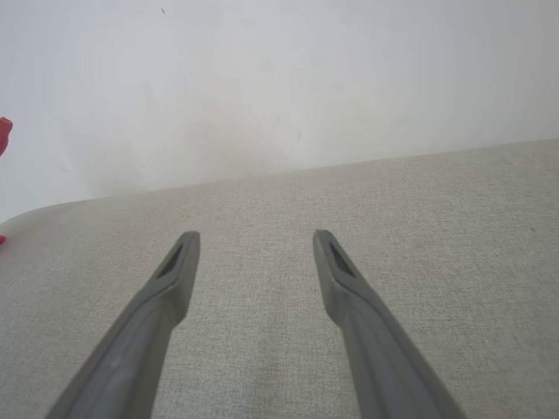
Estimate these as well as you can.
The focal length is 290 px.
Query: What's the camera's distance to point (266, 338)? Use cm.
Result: 17.7 cm.
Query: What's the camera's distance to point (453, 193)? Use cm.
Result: 26.2 cm.
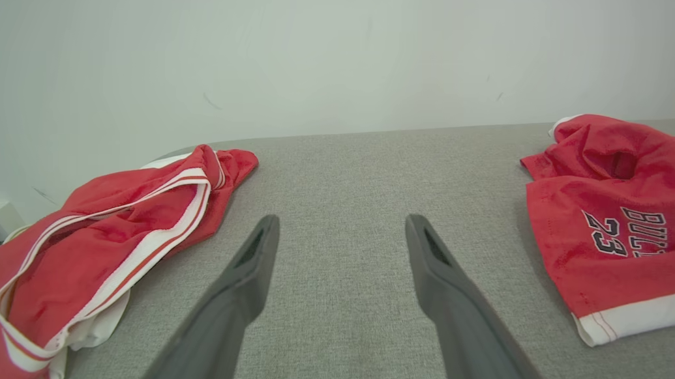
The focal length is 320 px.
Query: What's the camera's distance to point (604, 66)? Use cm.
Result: 57.3 cm.
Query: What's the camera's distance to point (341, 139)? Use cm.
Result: 42.6 cm.
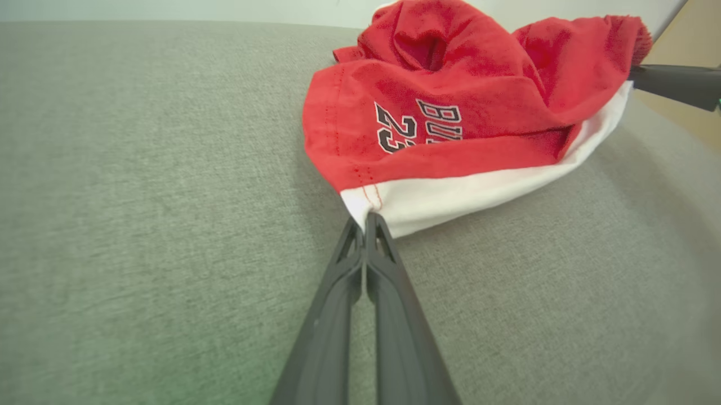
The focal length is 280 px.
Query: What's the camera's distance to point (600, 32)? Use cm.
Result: 18.2 cm.
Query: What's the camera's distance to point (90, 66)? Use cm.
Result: 16.7 cm.
